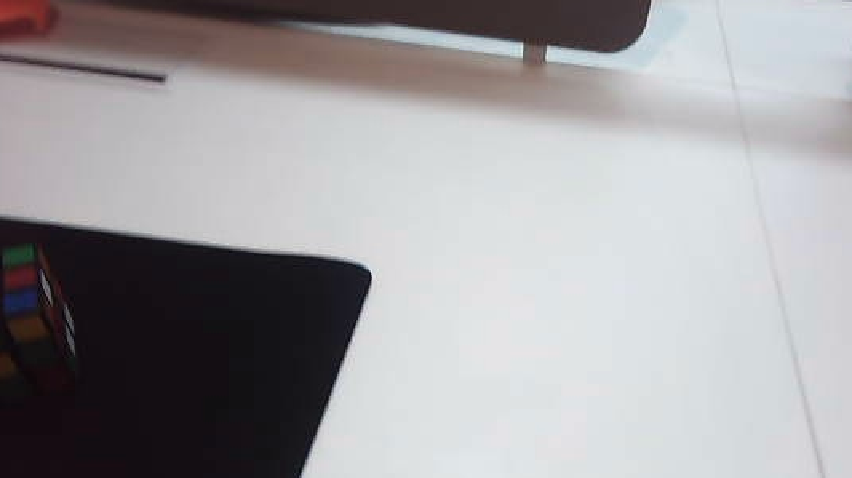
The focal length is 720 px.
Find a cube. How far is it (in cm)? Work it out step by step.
Location: (24, 331)
Endpoints: (25, 245), (25, 398)
Apparent size = 398 − 245 = 153 px
Real size ≈ 8.1 cm
Depth = focal length × real size ÷ apparent size = 720 × 8.1 ÷ 153 = 38.1 cm
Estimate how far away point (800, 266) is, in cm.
52.7
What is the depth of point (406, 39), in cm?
75.0
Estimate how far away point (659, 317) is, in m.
0.478
